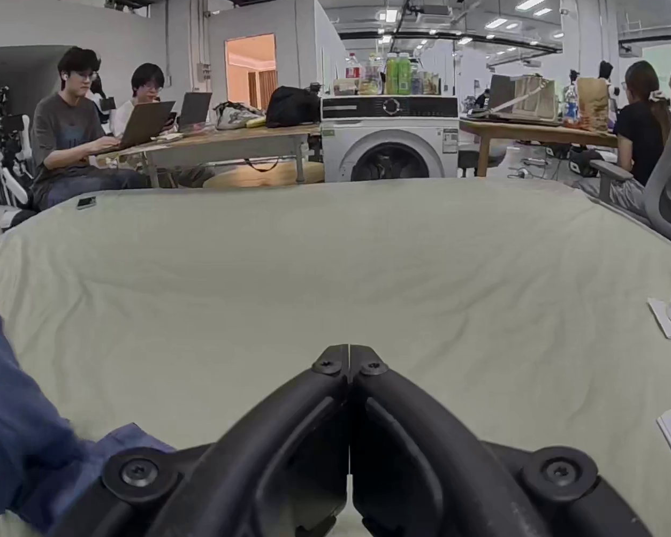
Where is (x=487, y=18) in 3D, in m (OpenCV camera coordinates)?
(4.049, -6.391, 5.411)

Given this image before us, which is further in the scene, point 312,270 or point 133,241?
point 133,241

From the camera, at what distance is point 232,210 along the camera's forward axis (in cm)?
73.6

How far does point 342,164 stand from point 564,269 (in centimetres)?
101.2

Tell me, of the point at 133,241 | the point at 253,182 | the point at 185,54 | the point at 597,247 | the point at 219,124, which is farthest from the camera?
the point at 185,54

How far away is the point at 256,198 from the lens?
820 millimetres

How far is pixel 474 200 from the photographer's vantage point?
715mm

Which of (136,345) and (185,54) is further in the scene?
(185,54)

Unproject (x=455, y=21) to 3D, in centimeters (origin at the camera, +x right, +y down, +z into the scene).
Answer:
(318.4, -637.7, 571.2)

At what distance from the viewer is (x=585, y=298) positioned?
33.3 centimetres

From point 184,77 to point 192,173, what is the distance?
15.423ft

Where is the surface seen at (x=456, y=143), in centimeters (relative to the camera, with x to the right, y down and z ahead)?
(51.0, -51.2, 112.7)

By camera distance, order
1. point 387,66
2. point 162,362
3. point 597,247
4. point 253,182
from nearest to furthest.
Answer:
point 162,362
point 597,247
point 387,66
point 253,182

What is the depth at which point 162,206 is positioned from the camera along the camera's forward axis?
0.815 m

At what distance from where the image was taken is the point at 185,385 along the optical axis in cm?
27.8

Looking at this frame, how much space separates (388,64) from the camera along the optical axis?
1.020 meters

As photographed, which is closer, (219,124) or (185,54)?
(219,124)

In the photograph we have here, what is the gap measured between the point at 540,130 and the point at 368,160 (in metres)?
0.774

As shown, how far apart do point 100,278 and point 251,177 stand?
1258mm

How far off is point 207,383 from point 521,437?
0.293 m

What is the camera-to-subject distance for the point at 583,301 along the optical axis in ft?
1.077

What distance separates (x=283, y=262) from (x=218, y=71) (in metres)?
6.479

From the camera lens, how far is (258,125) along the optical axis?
1197 mm
